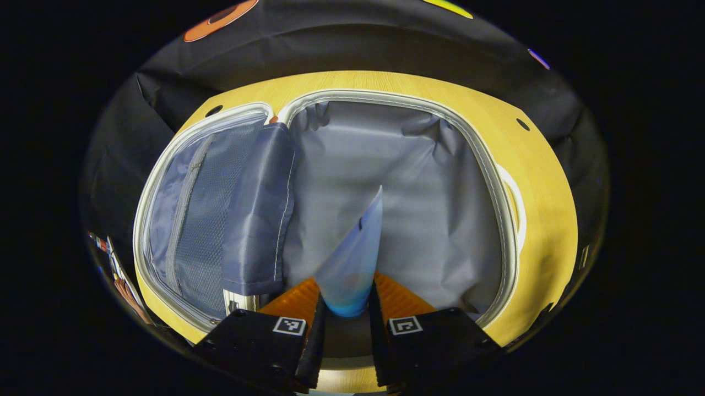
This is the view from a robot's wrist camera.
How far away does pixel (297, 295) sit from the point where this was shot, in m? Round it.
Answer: Approx. 0.10 m
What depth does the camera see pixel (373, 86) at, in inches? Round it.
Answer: Approx. 11 in
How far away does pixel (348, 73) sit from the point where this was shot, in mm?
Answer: Approx. 310 mm
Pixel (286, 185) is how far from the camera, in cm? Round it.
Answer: Approx. 14 cm
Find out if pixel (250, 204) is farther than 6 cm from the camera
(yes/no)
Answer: Yes
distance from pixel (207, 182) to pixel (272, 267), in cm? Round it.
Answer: Approx. 13 cm
